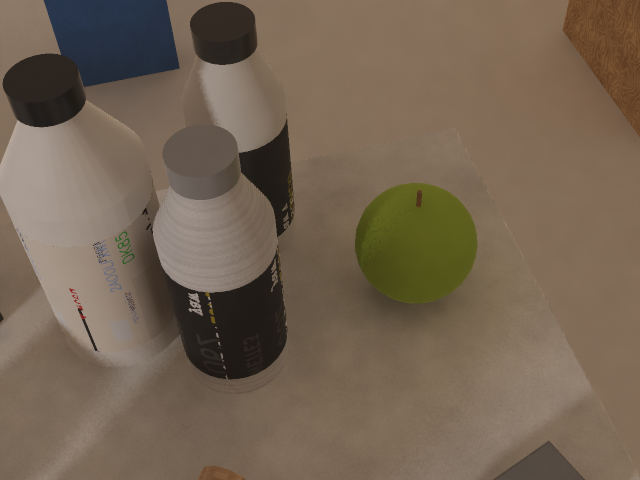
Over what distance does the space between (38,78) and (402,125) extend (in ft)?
4.611

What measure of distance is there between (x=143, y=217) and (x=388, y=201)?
0.127 m

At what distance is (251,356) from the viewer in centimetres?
42.6

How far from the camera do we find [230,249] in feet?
1.209

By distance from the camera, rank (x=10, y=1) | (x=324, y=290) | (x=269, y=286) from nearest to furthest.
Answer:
(x=269, y=286), (x=324, y=290), (x=10, y=1)

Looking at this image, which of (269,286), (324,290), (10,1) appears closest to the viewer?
(269,286)

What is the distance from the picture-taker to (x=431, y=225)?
1.447ft

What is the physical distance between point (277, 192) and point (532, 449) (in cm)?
18.2

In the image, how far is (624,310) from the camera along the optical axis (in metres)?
1.432

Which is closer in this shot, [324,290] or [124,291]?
[124,291]

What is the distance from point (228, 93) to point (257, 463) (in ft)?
0.577

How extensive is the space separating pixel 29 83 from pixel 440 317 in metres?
0.241

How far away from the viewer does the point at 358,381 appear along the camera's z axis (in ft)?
1.482

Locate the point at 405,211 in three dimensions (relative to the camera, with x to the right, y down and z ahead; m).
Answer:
(0.043, -0.014, 0.446)

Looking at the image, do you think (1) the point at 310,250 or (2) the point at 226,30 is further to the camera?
(1) the point at 310,250

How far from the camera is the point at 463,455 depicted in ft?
1.391

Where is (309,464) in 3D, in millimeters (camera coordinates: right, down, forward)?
(-5, 107, 424)

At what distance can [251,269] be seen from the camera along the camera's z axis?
1.246ft

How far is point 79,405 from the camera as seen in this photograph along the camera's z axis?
0.448 m

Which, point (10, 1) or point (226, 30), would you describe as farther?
point (10, 1)

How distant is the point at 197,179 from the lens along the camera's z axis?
0.345 m

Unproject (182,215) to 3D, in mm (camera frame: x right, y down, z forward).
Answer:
(-56, -10, 363)

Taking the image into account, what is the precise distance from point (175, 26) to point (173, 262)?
166.4 centimetres
